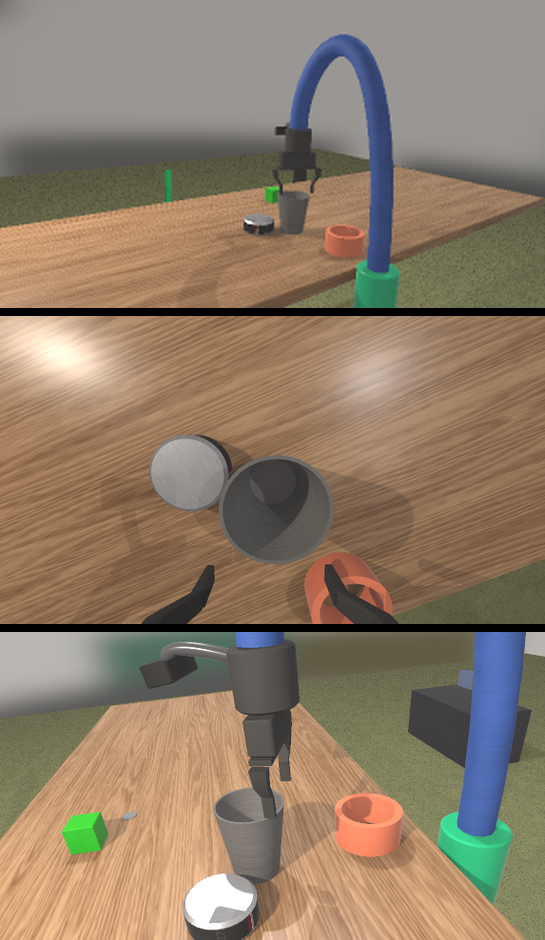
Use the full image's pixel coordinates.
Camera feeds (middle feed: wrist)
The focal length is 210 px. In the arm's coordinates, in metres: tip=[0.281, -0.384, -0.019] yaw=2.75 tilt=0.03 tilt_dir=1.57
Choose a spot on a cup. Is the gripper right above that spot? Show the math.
Cup: at (275, 509)
Going straight down, the gripper lands at: (269, 560)
Error right in the picture ~ 0.009 m
Error up in the picture ~ 0.011 m
Picture right, in the arm's axes = (cos(yaw), sin(yaw)) = (cos(2.75), sin(2.75)) = (-0.924, 0.382)
Picture up, in the arm's axes = (-sin(yaw), cos(yaw)) = (-0.382, -0.924)
Move = error right * picture right + error up * picture up = 0.009 * (-0.924, 0.382) + 0.011 * (-0.382, -0.924) = (-0.013, -0.007) m
New position = tip + move = (0.281, -0.384) + (-0.013, -0.007) = (0.268, -0.391) m
Distance to move = sqrt((-0.013)**2 + (-0.007)**2) = 0.015 m
Lined up (within 0.02 m)? 0.015 < 0.02, so yes
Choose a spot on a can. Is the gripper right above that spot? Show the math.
Can: at (190, 471)
Going straight down, the gripper lands at: (269, 560)
Error right in the picture ~ -0.083 m
Error up in the picture ~ 0.061 m
Picture right, in the arm's axes = (cos(yaw), sin(yaw)) = (cos(2.75), sin(2.75)) = (-0.924, 0.382)
Picture up, in the arm's axes = (-sin(yaw), cos(yaw)) = (-0.382, -0.924)
Move = error right * picture right + error up * picture up = -0.083 * (-0.924, 0.382) + 0.061 * (-0.382, -0.924) = (0.053, -0.088) m
New position = tip + move = (0.281, -0.384) + (0.053, -0.088) = (0.334, -0.472) m
Distance to move = sqrt(0.053**2 + (-0.088)**2) = 0.103 m
Lined up (within 0.02 m)? 0.103 >= 0.02, so no
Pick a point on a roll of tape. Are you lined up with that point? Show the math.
Roll of tape: at (349, 574)
Going straight down, the gripper lands at: (269, 560)
Error right in the picture ~ 0.092 m
Error up in the picture ~ -0.058 m
Picture right, in the arm's axes = (cos(yaw), sin(yaw)) = (cos(2.75), sin(2.75)) = (-0.924, 0.382)
Picture up, in the arm's axes = (-sin(yaw), cos(yaw)) = (-0.382, -0.924)
Move = error right * picture right + error up * picture up = 0.092 * (-0.924, 0.382) + (-0.058) * (-0.382, -0.924) = (-0.063, 0.089) m
New position = tip + move = (0.281, -0.384) + (-0.063, 0.089) = (0.218, -0.295) m
Distance to move = sqrt((-0.063)**2 + 0.089**2) = 0.109 m
Lined up (within 0.02 m)? 0.109 >= 0.02, so no
